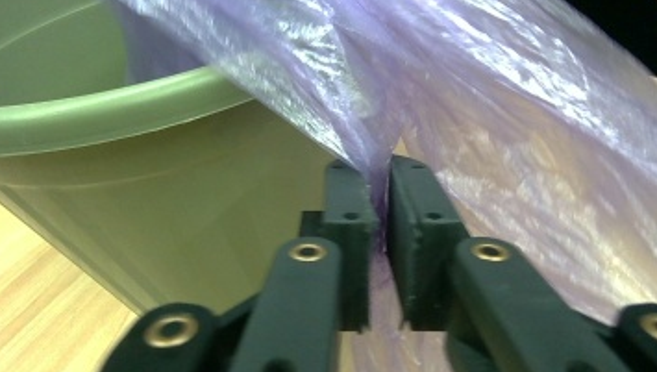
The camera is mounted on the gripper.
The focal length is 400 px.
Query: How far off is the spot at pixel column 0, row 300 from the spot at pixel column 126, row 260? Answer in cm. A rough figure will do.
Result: 23
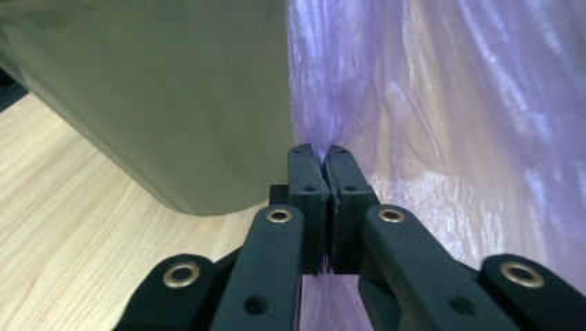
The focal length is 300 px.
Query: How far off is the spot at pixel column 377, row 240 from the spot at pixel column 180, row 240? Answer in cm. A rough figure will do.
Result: 19
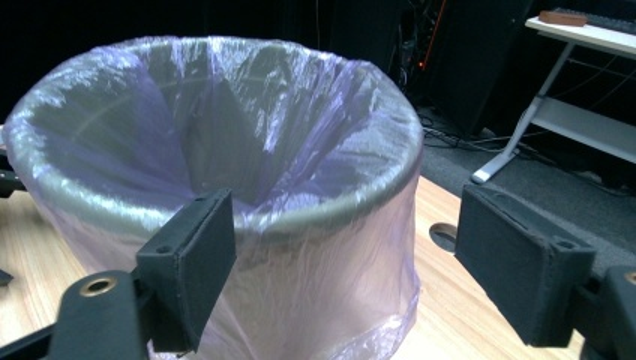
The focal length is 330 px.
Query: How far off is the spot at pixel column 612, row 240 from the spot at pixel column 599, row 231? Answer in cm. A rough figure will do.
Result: 5
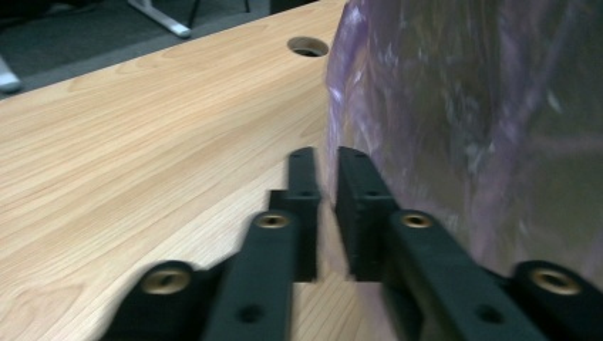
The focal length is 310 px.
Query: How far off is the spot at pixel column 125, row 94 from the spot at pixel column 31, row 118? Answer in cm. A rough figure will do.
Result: 7
